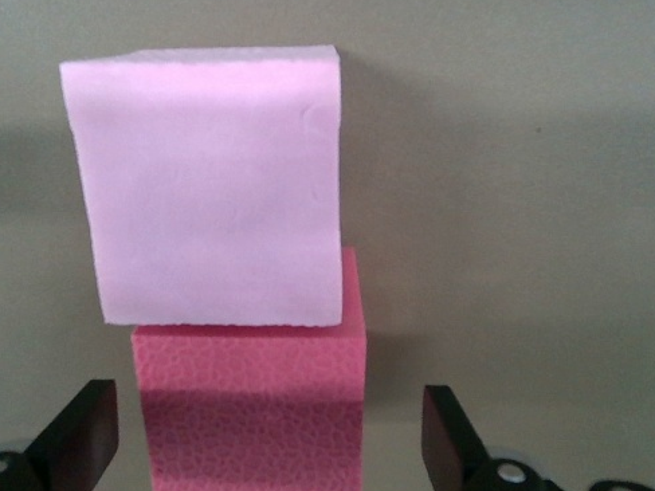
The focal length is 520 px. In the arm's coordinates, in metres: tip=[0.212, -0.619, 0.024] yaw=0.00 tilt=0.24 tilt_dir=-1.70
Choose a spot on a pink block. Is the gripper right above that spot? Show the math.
Pink block: pixel (253, 409)
Going straight down, the gripper lands at: (270, 410)
Error right in the picture: about -0.001 m
Error up in the picture: about 0.020 m
Picture right, in the arm's axes = (cos(yaw), sin(yaw)) = (cos(0.00), sin(0.00)) = (1.000, 0.000)
Picture up, in the arm's axes = (-sin(yaw), cos(yaw)) = (0.000, 1.000)
Move = error right * picture right + error up * picture up = -0.001 * (1.000, 0.000) + 0.020 * (0.000, 1.000) = (-0.001, 0.020) m
Goal = tip + move = (0.212, -0.619) + (-0.001, 0.020) = (0.211, -0.599) m
Length of the move = sqrt((-0.001)^2 + 0.020^2) = 0.02002 m
Lined up (within 0.02 m)? 0.02002 >= 0.02, so no
